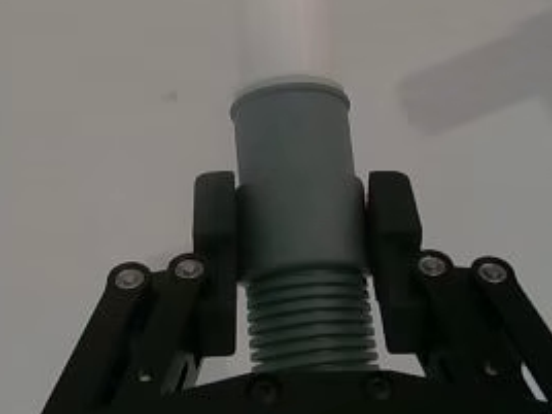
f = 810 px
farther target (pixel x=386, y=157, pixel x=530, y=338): pixel x=386, y=157
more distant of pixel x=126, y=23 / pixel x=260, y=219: pixel x=126, y=23
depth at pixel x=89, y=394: 13.3 centimetres
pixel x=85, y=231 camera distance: 35.7 centimetres
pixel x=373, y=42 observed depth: 33.7 centimetres
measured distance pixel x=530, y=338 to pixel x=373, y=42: 21.5 centimetres
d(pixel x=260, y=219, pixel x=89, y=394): 4.9 centimetres
